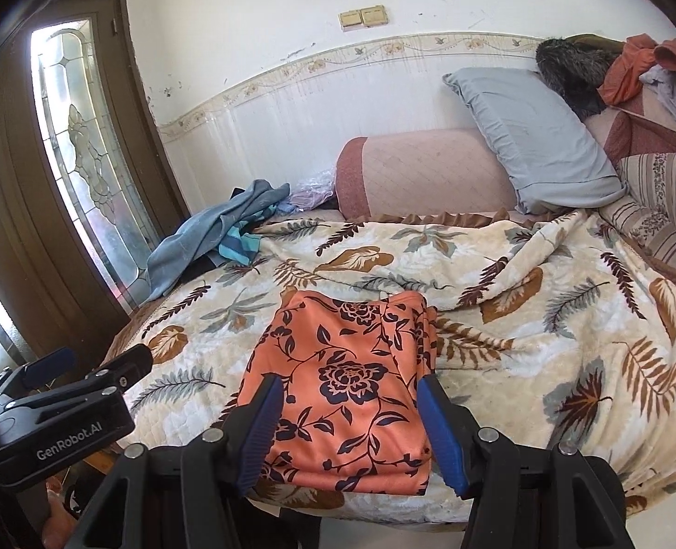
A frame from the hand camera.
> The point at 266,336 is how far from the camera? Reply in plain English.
It's 38.0 cm away.
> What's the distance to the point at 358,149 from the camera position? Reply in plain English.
Looks like 86.8 cm.
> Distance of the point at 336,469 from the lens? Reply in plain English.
Depth: 23.5 cm.
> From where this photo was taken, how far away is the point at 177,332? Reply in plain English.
Looks like 53.8 cm.
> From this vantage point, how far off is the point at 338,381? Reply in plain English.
About 30.7 cm.
